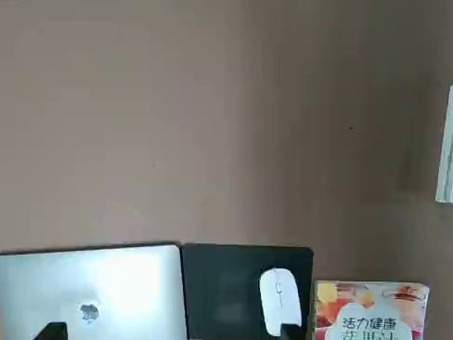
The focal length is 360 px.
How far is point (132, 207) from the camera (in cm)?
56.3
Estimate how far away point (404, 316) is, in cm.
56.5
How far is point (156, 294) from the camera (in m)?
0.57
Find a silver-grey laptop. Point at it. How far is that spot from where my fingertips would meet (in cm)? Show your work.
Where the fingertips would meet: pixel (176, 328), depth: about 15.6 cm
Silver-grey laptop: pixel (118, 296), depth: about 57.7 cm
Forward = object depth - fingertip depth = 57.7 - 15.6 = 42.1 cm
Right of the fingertips: about -11.5 cm
Down from the fingertips: about 8.6 cm
Straight-line distance = sqrt(forward^2 + right^2 + down^2) = sqrt(42.1^2 + (-11.5)^2 + 8.6^2) = 44.5 cm
